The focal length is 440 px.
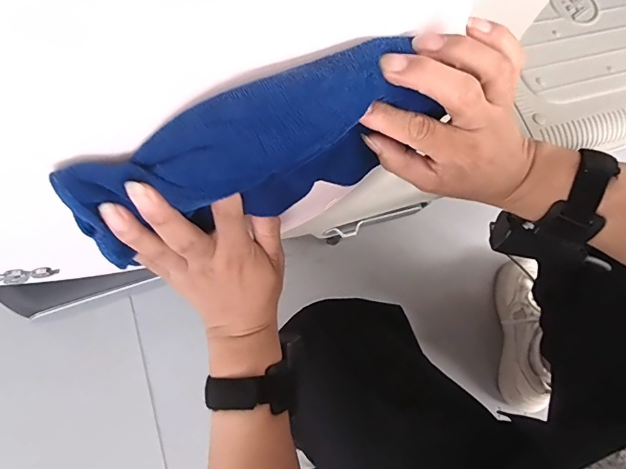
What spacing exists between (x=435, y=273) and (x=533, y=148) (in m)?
0.56

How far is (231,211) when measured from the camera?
0.915 feet

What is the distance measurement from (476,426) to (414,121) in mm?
365

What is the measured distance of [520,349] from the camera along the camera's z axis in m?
0.73

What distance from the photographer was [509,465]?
0.45 m

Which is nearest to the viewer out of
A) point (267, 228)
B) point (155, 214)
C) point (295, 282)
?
point (155, 214)

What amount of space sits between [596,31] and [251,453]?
68.2 cm

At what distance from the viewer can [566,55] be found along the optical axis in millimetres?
578

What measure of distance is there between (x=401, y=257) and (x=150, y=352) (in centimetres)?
50.2

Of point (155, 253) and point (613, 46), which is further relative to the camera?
point (613, 46)

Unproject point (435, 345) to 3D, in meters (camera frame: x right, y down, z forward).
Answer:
(0.228, 0.208, 0.818)

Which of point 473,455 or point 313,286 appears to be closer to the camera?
point 473,455

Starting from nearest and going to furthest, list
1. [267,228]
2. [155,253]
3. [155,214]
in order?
[155,214] < [155,253] < [267,228]

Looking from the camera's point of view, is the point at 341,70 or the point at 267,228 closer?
the point at 341,70

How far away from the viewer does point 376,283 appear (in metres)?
0.85

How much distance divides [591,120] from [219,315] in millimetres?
512

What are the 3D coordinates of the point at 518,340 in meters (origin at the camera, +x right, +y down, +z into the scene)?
(0.348, 0.180, 0.742)

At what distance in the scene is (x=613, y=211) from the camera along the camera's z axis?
297 mm

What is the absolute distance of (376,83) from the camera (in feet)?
0.76

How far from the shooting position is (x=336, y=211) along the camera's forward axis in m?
0.51

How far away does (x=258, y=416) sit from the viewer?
318 millimetres

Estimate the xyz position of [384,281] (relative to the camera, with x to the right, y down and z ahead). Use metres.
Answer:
(0.138, 0.090, 0.848)
